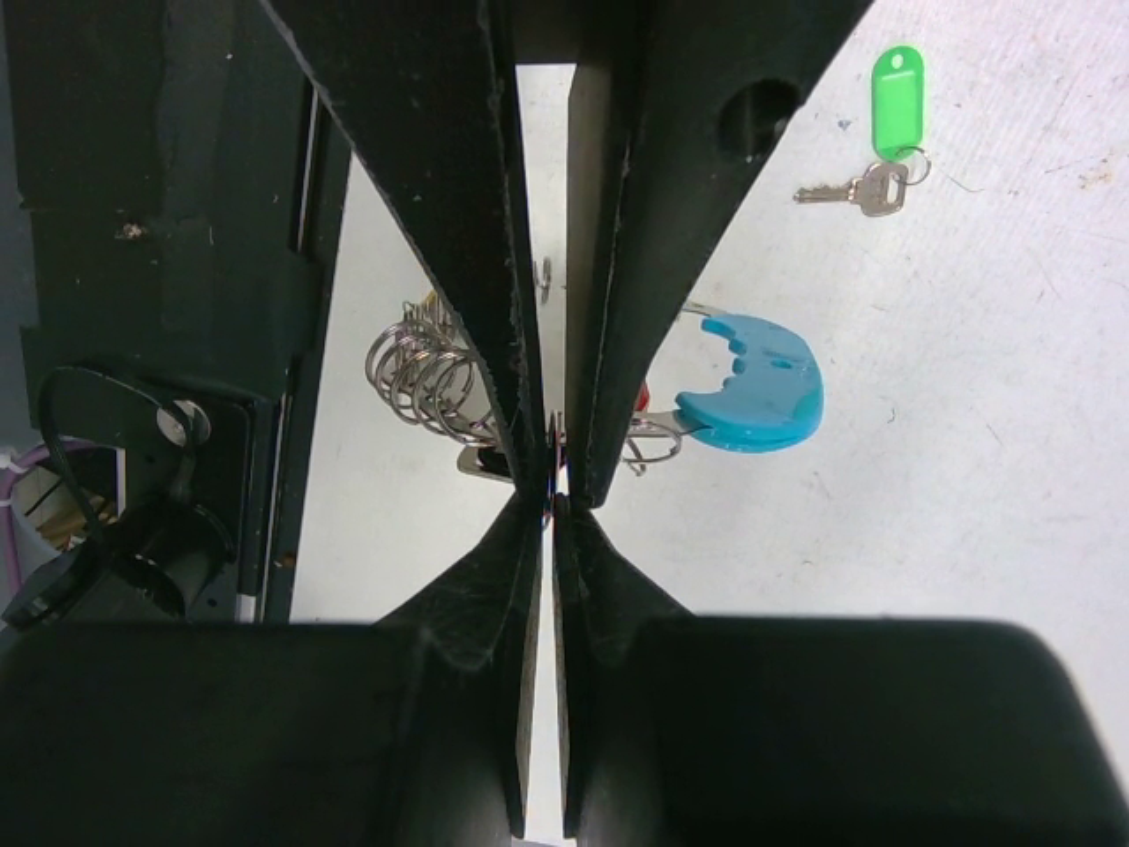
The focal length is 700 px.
* **longest extent of the green tag:** 4.8 cm
* **gripper opening for the green tag:** 2.3 cm
* **Euclidean the green tag at (900, 71)–the thin silver key at (868, 189):** 5.2 cm
